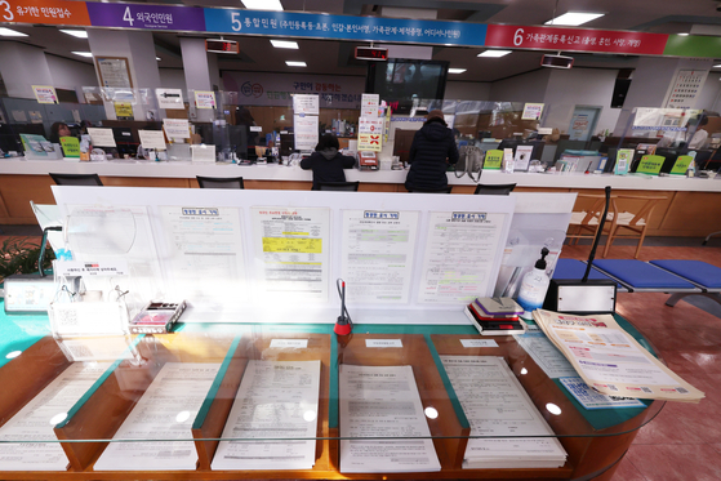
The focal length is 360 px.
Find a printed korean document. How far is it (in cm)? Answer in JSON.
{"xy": [613, 357], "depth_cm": 86.4}
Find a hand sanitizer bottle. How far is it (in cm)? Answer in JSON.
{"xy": [534, 286], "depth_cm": 100.0}
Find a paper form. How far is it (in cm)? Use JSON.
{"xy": [499, 413], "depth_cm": 80.3}
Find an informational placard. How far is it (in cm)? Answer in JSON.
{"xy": [378, 255], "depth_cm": 97.2}
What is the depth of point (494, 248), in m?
0.99
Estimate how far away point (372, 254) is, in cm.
96.9
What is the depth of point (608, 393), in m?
0.77
